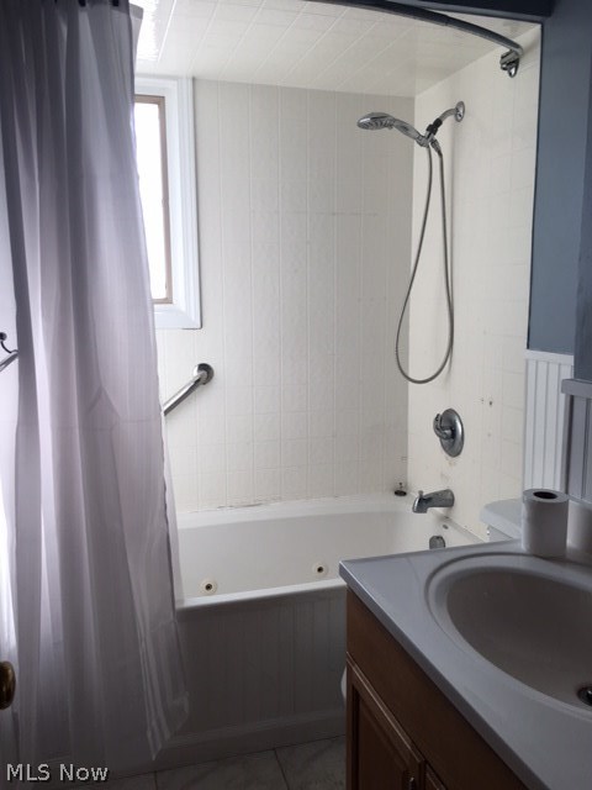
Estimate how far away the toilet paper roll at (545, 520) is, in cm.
126.4
